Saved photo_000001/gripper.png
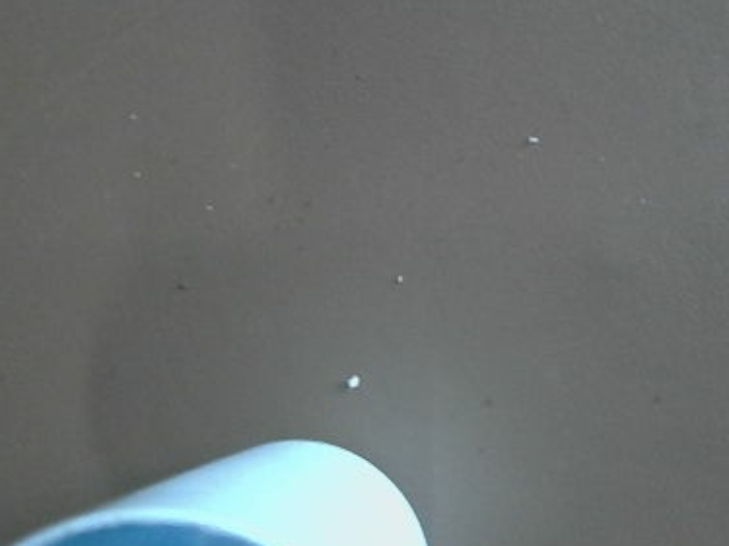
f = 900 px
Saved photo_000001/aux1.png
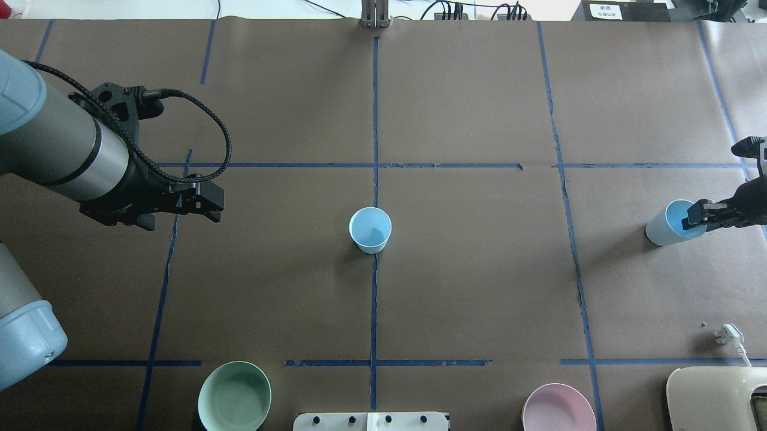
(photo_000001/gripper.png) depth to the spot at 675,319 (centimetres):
19.3
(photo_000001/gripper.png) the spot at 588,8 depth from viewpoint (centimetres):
19.2
